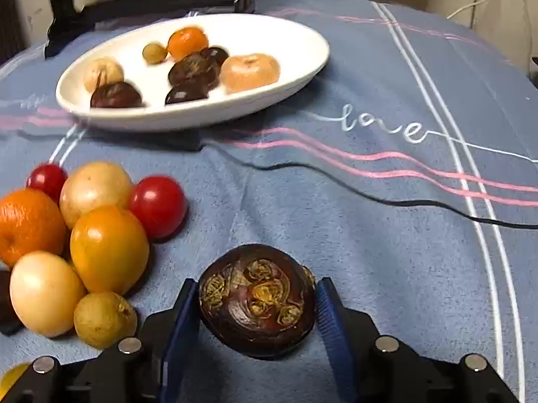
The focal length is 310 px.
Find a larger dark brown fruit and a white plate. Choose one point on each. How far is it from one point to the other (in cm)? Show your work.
Larger dark brown fruit: at (257, 293), depth ≈ 10.5 cm
White plate: at (299, 48), depth ≈ 27.3 cm
Offset across the image ≈ 19.0 cm
Depth offset = 27.3 − 10.5 = 16.8 cm
Straight-line distance = √(offset across the image² + depth offset²) = √(19.0² + 16.8²) = 25.4 cm
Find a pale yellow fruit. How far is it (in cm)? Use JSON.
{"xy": [47, 288], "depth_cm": 10.3}
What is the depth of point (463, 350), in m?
0.100
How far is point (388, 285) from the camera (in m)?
0.126
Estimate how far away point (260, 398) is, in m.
0.100
